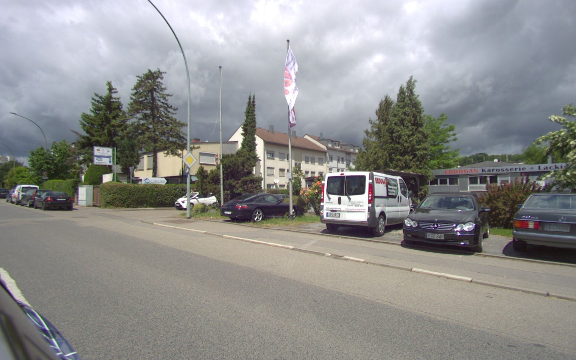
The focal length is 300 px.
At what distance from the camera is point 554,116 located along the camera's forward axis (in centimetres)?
1022

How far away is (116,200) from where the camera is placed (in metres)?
22.7

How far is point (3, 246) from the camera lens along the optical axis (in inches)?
295

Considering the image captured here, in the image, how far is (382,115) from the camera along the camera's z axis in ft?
101

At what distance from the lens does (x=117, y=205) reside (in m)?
22.8

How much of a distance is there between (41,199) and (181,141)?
11.7 metres

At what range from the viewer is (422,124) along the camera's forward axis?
28.1m

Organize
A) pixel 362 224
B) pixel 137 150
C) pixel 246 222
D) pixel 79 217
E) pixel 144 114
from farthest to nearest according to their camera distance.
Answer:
pixel 144 114 > pixel 137 150 > pixel 79 217 > pixel 246 222 > pixel 362 224

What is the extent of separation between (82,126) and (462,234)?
35.2m

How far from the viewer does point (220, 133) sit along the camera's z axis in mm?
16494

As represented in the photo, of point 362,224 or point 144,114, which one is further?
point 144,114

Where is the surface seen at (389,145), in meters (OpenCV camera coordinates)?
(10.10, -3.07, 28.42)

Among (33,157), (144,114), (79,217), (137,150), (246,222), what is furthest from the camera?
(33,157)

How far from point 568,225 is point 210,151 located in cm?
3254

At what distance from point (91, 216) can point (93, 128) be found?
52.6 ft

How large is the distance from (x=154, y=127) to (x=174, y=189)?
5.81m

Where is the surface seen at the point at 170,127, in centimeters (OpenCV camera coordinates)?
(-1121, -499, 2962)

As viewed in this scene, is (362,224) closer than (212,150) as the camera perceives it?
Yes

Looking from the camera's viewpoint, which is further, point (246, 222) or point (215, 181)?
point (215, 181)

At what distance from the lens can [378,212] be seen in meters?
8.91

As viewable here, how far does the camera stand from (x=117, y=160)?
95.5ft

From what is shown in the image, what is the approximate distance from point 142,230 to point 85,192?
1716 centimetres

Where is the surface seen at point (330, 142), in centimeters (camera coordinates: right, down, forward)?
(985, -733, 6278)
